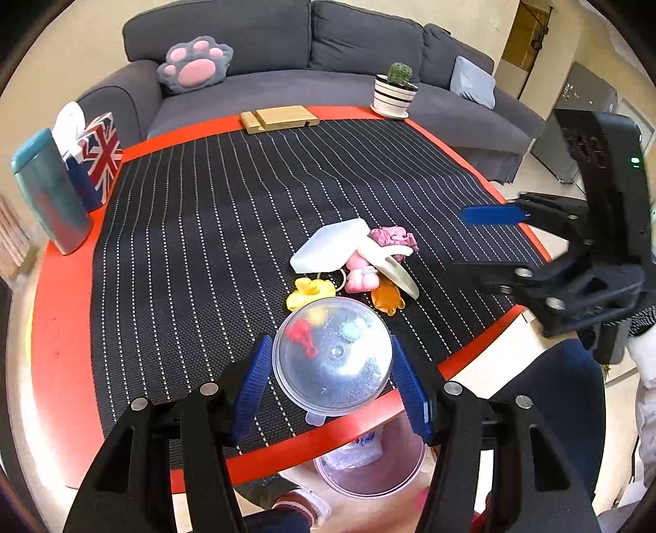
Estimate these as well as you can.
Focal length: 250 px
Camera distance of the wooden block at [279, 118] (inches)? Around 14.3 inches.
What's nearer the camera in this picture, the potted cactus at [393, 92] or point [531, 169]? The nearer one is the potted cactus at [393, 92].
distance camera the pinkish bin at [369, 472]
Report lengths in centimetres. That's 44.4 centimetres.
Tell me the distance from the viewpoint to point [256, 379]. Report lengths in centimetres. About 9.0 centimetres.
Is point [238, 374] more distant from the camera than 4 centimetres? yes
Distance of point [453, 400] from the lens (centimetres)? Around 6.8 centimetres.
